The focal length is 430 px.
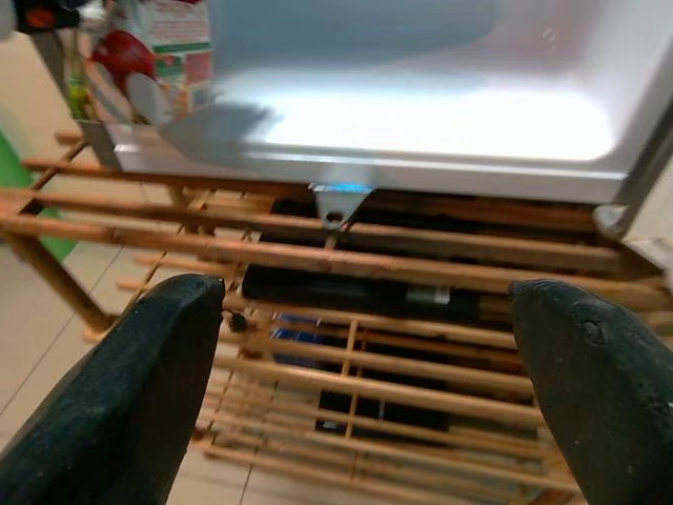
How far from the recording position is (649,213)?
241mm

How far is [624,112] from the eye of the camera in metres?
0.261

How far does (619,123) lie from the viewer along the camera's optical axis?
0.263 meters

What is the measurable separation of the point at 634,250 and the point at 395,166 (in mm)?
160

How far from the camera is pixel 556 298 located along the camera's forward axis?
0.082 m

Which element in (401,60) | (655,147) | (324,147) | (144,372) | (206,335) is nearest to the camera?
(144,372)

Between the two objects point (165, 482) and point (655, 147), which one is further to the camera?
point (655, 147)

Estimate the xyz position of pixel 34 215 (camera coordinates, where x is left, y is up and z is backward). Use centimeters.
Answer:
(24.4, 2.7, -34.0)

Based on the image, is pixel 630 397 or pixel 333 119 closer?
pixel 630 397

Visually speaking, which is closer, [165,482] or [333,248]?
[165,482]

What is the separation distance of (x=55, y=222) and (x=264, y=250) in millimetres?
178

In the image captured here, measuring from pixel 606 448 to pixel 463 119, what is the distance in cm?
28.3

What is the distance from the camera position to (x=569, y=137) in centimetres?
28.3

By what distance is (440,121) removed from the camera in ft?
1.033

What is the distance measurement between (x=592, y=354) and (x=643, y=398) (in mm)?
11

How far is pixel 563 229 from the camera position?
0.313m

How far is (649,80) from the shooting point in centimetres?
23.7

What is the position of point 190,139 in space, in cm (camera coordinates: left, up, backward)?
(11.2, 8.3, -32.4)

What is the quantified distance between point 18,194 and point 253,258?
0.219 meters

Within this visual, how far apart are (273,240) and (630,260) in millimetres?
239

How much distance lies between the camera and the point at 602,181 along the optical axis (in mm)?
271

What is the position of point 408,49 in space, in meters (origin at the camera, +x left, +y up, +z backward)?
(-0.068, 0.188, -0.401)

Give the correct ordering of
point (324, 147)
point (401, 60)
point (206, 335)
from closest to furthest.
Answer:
point (206, 335), point (324, 147), point (401, 60)
